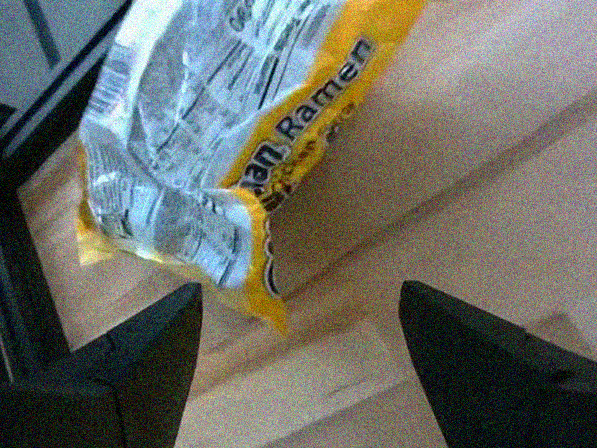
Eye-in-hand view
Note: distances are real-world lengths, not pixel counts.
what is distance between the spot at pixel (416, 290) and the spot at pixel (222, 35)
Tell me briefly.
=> Looks like 89 mm.
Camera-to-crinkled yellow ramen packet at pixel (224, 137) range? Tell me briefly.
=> That's 112 mm.
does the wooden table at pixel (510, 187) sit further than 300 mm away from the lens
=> no
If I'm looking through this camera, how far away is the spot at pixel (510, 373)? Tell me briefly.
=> Close to 68 mm.
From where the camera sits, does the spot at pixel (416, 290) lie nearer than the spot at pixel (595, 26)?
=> yes
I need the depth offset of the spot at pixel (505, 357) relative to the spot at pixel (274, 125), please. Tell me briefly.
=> Roughly -43 mm.
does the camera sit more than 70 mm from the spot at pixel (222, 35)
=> yes
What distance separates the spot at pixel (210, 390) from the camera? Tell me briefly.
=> Roughly 166 mm from the viewpoint.
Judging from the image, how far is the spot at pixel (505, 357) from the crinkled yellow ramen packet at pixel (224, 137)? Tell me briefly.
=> Somewhere around 84 mm.
